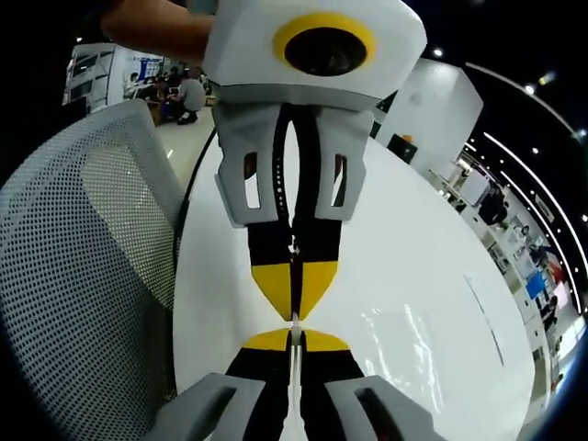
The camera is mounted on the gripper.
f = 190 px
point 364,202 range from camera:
38.5 centimetres
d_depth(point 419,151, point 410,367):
169.9 centimetres
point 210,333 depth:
13.5 centimetres
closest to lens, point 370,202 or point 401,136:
Point 370,202
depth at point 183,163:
163.9 centimetres
